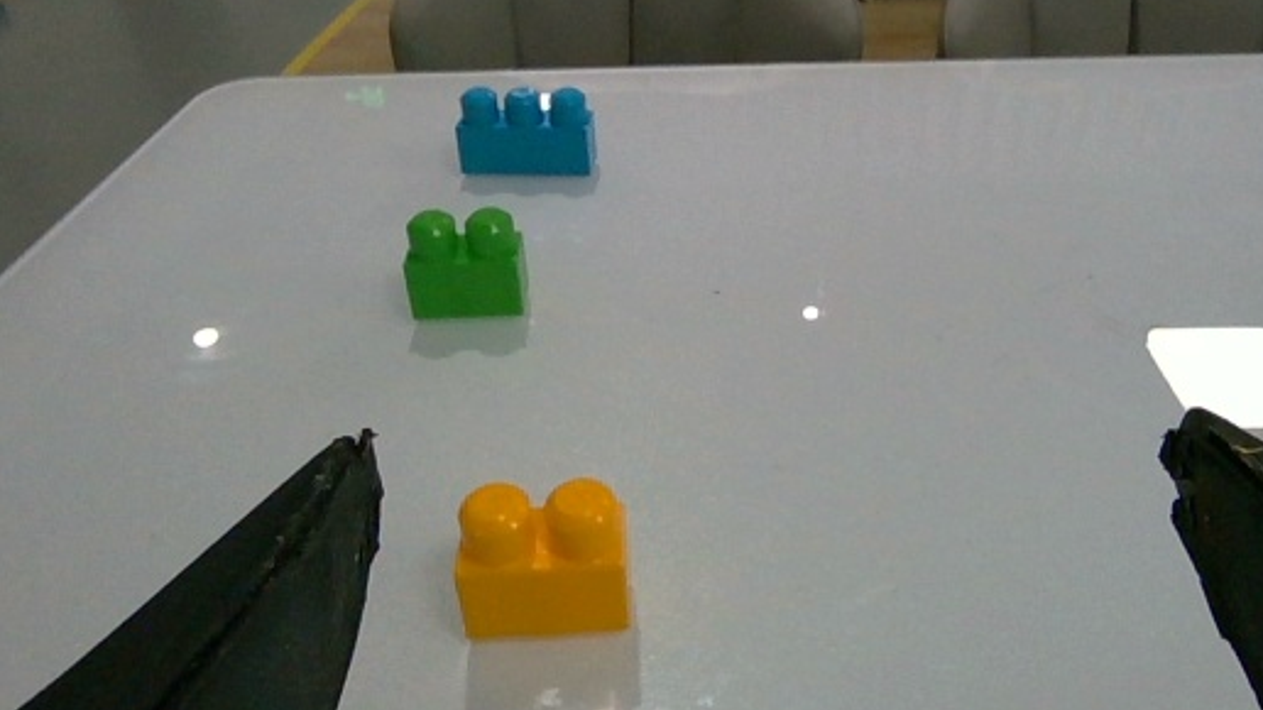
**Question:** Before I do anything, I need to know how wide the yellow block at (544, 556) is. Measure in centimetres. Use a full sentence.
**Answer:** The real width of the yellow block at (544, 556) is roughly 6.3 cm.

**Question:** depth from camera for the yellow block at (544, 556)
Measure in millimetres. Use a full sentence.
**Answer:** Looking through the camera, the yellow block at (544, 556) is about 356 mm away.

